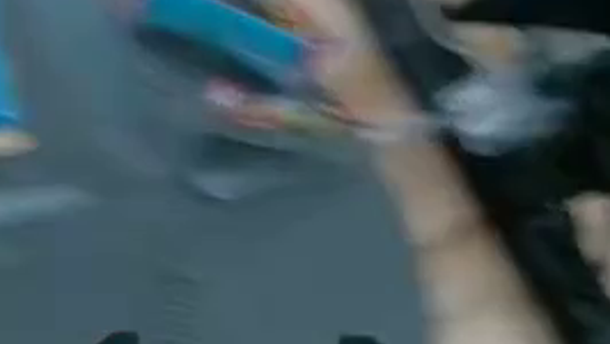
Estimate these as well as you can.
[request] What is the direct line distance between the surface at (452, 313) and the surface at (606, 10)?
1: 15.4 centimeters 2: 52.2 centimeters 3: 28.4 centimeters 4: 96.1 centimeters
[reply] 3
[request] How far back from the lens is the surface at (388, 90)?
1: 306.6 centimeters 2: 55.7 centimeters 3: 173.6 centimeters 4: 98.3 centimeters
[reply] 2
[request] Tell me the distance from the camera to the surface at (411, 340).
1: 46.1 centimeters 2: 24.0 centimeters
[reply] 1
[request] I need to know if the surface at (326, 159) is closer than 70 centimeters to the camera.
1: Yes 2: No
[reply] 1
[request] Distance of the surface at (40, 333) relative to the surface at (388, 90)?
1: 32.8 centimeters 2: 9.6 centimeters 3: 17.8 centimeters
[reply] 1
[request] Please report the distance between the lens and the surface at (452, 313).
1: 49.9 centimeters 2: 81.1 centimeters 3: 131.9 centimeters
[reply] 1
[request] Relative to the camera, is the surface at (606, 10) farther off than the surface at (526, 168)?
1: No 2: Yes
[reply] 1
